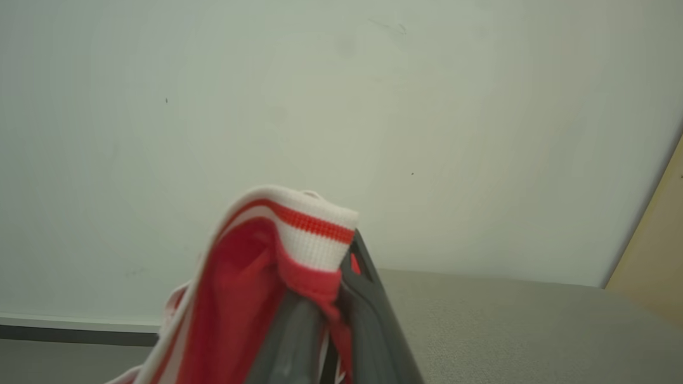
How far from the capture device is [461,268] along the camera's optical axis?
0.829 metres

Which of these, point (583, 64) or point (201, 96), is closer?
point (201, 96)

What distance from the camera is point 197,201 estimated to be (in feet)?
2.193

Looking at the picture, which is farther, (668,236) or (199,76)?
(668,236)

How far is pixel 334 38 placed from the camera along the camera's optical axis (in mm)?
640

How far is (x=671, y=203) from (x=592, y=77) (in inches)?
15.94

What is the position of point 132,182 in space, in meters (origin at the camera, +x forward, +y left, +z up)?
(0.634, 0.426, 0.021)

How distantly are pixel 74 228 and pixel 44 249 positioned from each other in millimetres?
83

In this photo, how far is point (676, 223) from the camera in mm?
743

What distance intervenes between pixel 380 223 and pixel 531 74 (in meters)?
0.492

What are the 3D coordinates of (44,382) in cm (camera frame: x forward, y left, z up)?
(56.6, 60.6, -38.5)

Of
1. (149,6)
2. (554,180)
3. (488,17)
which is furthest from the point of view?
(554,180)

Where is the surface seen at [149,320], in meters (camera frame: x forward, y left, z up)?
(0.704, 0.455, -0.305)

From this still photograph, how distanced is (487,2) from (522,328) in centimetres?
64.7

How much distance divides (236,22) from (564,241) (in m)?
1.022

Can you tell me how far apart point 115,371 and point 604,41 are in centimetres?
135.7

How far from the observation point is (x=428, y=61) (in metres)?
0.678

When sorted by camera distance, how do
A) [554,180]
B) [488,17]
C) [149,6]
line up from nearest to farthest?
[149,6] → [488,17] → [554,180]

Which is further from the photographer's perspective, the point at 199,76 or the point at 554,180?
the point at 554,180

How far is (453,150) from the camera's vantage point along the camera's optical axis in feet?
2.463

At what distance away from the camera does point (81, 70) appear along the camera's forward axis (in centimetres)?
57.4

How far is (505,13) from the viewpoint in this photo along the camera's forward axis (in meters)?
0.673

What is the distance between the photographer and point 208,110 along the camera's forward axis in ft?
2.077
